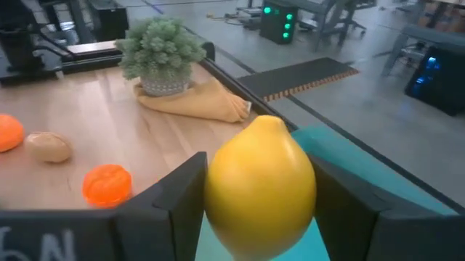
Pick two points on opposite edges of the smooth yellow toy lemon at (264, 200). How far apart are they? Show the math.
Actual size ≈ 4.4 cm
Edges: (226, 144), (294, 243)
Size in the image = √((294 − 226)² + (243 − 144)²) = 120 px
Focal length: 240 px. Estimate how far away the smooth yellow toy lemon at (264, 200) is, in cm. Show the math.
Depth = focal length × actual size ÷ size in the image = 240 × 4.4 ÷ 120 = 8.8 cm
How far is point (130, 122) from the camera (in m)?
0.410
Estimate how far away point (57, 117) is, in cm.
40.6
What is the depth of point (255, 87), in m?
2.274
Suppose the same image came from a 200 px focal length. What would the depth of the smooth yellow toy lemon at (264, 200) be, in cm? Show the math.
Depth = focal length × actual size ÷ size in the image = 200 × 4.4 ÷ 120 = 7.3 cm
